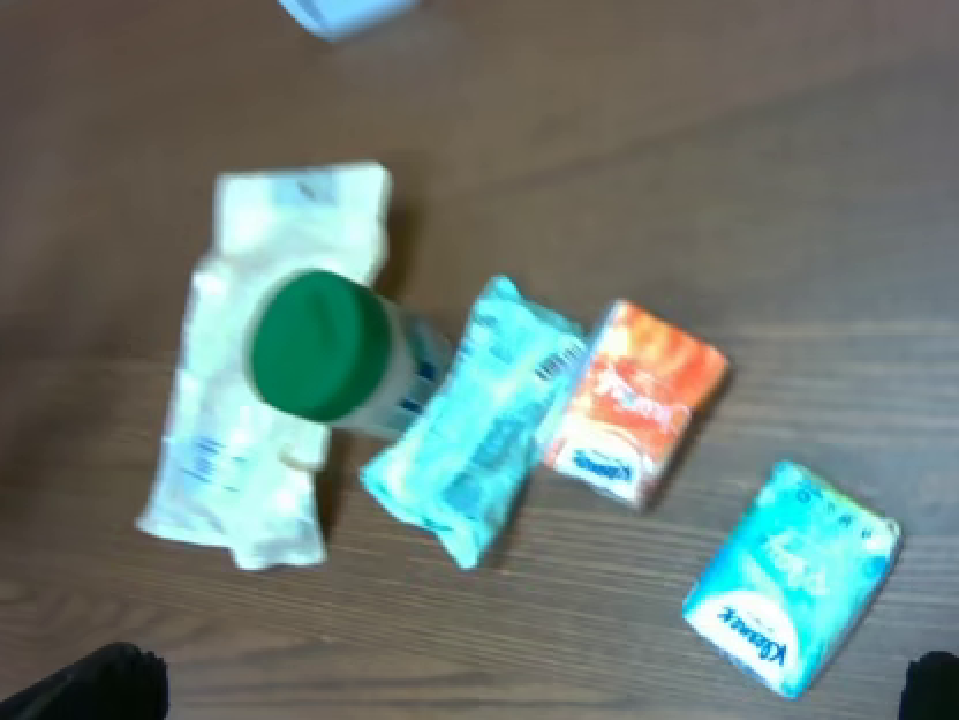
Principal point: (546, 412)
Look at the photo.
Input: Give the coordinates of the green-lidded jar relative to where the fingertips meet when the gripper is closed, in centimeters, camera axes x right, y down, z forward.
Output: (-8.4, -5.8, 22.1)
